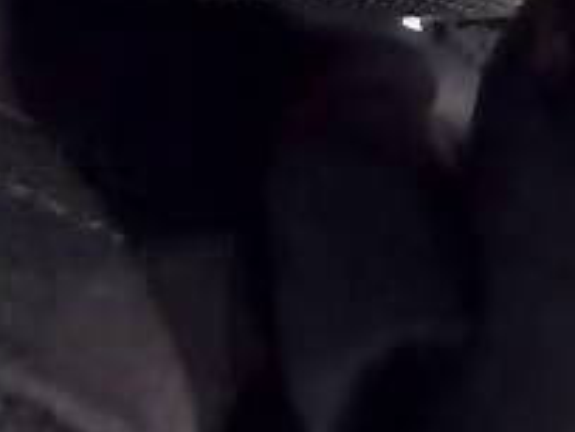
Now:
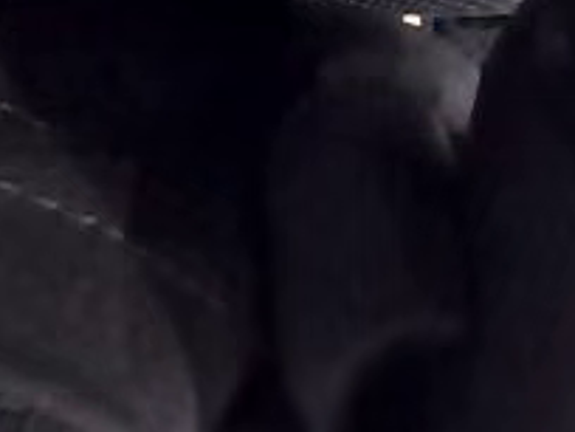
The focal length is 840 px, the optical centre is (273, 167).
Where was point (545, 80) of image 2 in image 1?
on the gripper
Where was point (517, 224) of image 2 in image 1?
on the gripper
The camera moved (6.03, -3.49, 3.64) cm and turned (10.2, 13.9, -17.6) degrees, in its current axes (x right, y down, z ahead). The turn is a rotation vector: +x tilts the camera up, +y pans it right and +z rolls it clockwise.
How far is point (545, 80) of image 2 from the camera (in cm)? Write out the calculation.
In image 1: it moves with the camera, so can't triangulate
Depth by eye ≈ 6.4 cm
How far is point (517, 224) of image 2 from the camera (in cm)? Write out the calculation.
In image 1: it moves with the camera, so can't triangulate
Depth by eye ≈ 6.5 cm
